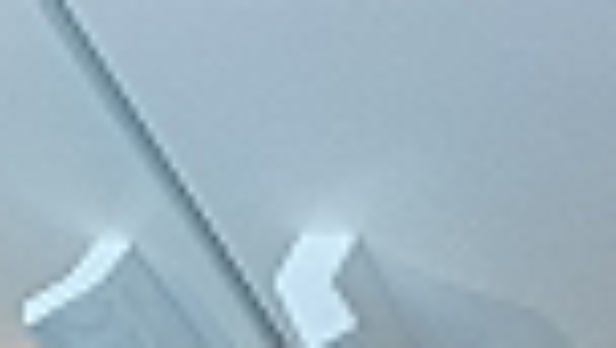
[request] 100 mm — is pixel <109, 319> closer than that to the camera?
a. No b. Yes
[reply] a
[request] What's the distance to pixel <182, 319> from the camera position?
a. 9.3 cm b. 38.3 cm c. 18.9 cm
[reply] c
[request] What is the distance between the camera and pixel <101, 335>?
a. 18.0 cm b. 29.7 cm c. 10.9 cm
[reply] a
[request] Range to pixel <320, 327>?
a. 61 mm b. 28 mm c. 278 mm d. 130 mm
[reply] d
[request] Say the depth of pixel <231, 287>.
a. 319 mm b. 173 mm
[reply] b
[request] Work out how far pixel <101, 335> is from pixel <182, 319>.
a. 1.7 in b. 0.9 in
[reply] b
